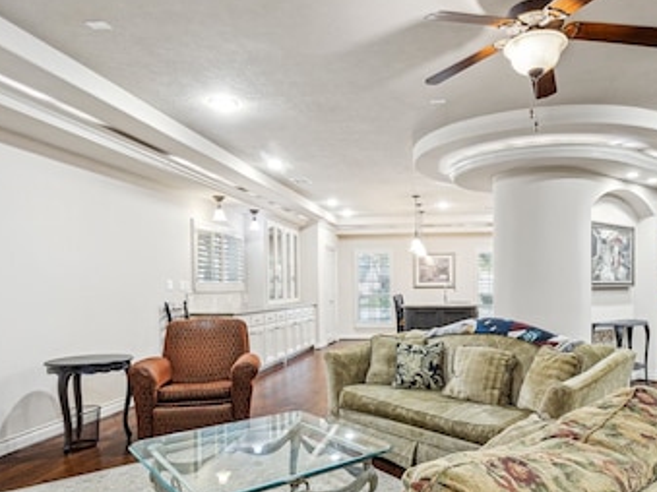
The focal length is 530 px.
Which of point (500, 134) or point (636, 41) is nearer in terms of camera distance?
point (636, 41)

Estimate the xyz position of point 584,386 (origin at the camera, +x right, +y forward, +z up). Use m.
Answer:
(1.32, 2.49, -0.72)

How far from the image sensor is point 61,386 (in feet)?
13.3

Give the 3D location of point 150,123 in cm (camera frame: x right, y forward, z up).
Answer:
(-134, 447, 93)

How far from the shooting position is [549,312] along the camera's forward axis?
16.4ft

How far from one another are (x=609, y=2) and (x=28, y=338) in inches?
180

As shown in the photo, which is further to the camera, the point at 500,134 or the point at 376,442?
the point at 500,134

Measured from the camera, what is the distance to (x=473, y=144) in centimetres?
484

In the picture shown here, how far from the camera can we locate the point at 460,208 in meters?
9.13

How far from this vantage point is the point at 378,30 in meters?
3.08

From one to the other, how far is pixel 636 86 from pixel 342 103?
2223 mm

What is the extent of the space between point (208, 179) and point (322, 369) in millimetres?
3017

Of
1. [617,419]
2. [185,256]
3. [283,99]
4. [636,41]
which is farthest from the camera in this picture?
[185,256]

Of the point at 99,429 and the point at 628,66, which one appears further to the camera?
the point at 99,429

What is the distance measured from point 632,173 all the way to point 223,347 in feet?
14.5

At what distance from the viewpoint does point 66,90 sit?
378 cm

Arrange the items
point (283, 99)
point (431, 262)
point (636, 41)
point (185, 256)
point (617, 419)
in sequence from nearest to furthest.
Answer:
1. point (617, 419)
2. point (636, 41)
3. point (283, 99)
4. point (185, 256)
5. point (431, 262)

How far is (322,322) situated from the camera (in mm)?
10075

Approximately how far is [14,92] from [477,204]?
22.1 feet

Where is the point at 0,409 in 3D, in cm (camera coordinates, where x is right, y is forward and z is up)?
(-232, 411, -121)

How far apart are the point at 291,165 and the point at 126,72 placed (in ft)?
8.74

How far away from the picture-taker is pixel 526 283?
5119 millimetres

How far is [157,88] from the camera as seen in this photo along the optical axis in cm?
413
